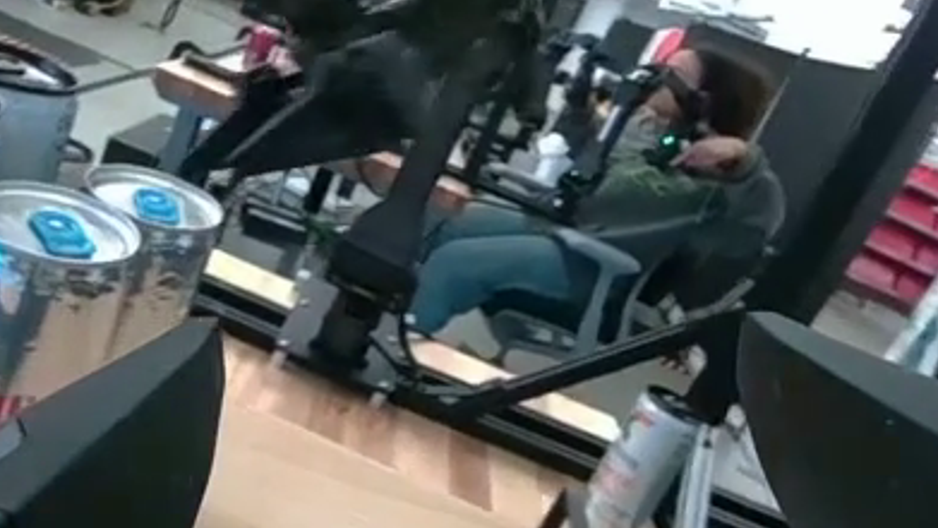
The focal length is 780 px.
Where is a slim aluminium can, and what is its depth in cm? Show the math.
Pixel: (644, 464)
Endpoints: (603, 456), (664, 494)
Apparent span = sqrt((664 - 603)^2 + (494 - 456)^2) = 72 px
True span ≈ 6.0 cm
Distance = focal length * true span / apparent span = 780 * 6.0 / 72 = 65.0 cm
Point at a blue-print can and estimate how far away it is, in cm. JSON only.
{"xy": [46, 243], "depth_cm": 23.1}
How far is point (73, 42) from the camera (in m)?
4.719
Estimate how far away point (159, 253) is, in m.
0.275
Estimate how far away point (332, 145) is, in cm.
43.3
